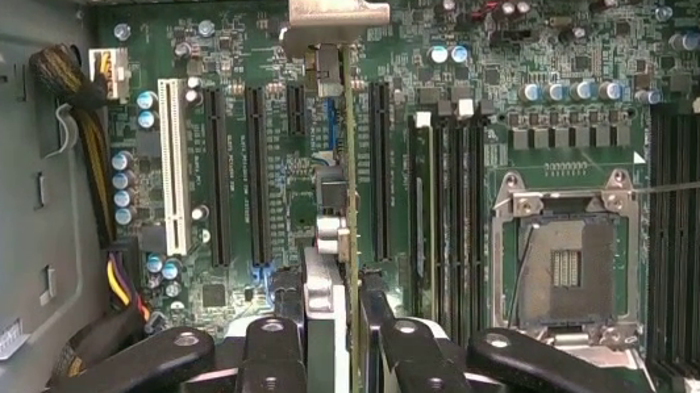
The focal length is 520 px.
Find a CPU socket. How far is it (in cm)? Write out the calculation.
Position in the image: (566, 263)
Edges: (492, 256), (638, 256)
Size in the image = 638 - 492 = 146 px
Physical size ~ 7.7 cm
Depth = focal length * physical size / size in the image = 520 * 7.7 / 146 = 27.4 cm
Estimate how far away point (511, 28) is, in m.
0.26
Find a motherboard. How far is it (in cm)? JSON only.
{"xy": [271, 72], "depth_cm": 25.8}
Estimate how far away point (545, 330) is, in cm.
26.6
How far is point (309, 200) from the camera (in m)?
0.26
